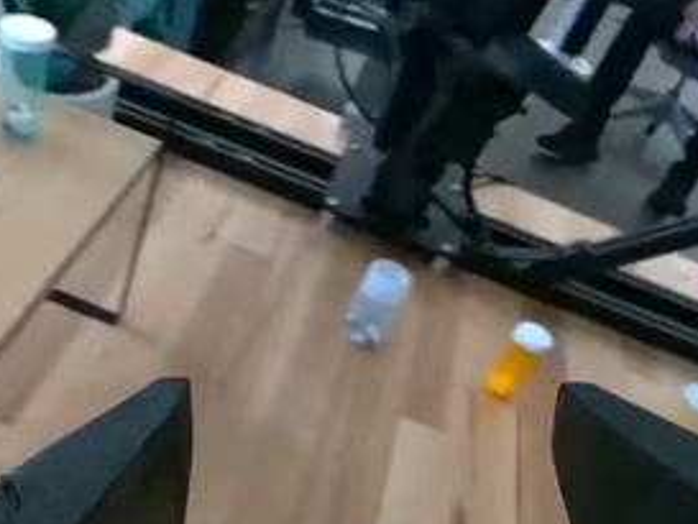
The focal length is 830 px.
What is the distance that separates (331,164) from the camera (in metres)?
0.780

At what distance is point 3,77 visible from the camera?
1.367 ft

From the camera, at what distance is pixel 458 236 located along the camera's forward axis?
2.434ft

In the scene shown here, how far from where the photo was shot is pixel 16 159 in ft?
1.385

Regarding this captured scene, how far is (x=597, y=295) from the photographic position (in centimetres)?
76.6

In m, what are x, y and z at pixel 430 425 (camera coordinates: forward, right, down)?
(0.590, 0.057, 0.116)

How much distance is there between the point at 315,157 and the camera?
78.1 cm

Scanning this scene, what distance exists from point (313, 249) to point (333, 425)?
189mm

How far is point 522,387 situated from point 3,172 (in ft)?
1.382

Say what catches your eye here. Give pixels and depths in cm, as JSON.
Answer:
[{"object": "table", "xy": [285, 425], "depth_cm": 54.5}]

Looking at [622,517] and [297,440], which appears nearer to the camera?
[622,517]

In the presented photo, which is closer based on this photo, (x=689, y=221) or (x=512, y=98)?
(x=512, y=98)

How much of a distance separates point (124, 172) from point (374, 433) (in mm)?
248

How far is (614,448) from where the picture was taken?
0.089 m

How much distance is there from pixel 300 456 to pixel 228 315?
0.129 metres

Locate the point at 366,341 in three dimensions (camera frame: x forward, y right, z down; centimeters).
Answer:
(63.1, 1.3, 6.0)

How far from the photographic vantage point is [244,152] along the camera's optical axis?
758mm

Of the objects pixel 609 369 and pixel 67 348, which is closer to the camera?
pixel 67 348
